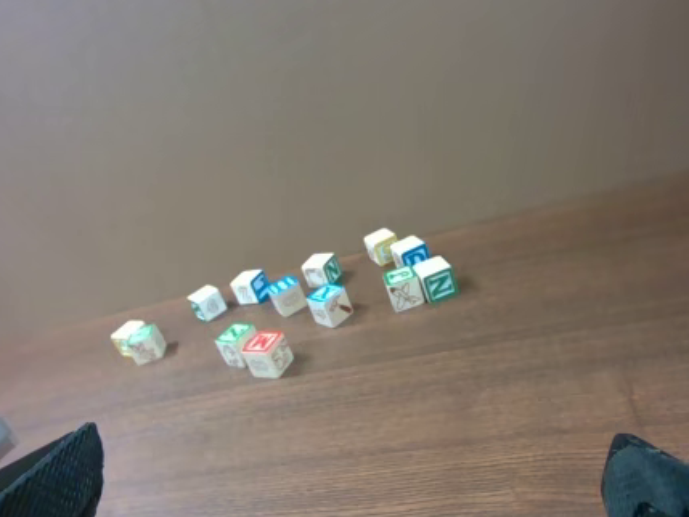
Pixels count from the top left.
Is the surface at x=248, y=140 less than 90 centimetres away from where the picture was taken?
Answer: yes
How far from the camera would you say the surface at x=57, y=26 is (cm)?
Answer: 57.9
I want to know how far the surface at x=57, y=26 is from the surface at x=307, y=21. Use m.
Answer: 0.281
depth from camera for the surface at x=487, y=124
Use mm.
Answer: 562
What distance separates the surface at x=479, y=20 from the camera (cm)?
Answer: 51.8
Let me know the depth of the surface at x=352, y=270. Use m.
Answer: 0.606
